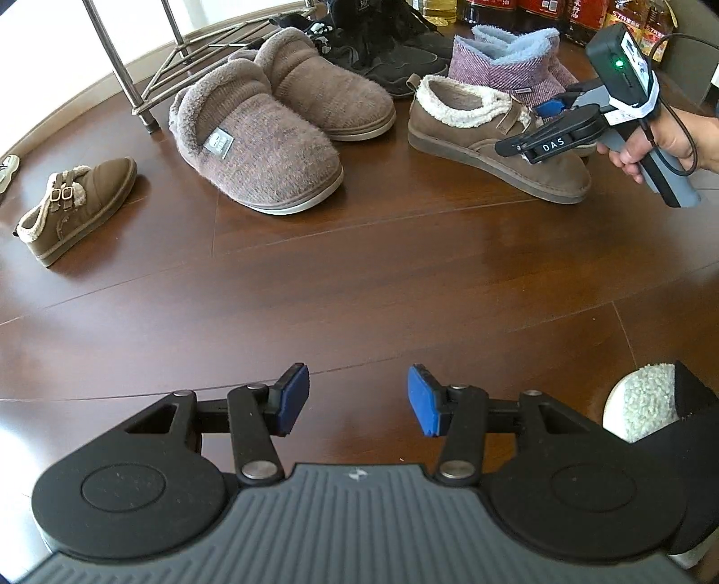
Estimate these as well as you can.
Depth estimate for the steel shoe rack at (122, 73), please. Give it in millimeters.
352 mm.
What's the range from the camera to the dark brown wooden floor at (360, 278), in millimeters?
312 mm.
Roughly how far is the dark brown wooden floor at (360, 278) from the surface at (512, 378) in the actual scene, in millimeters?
164 mm.
